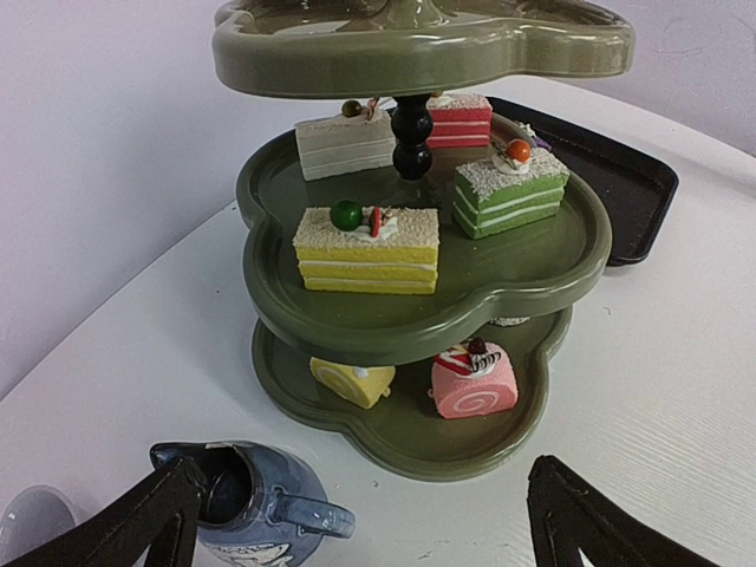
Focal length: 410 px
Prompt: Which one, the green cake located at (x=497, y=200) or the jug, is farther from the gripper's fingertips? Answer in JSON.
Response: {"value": "green cake"}

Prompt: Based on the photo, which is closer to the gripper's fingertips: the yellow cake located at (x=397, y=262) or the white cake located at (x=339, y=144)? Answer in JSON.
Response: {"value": "yellow cake"}

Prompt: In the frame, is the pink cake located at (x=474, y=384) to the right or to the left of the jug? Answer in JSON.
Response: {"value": "right"}

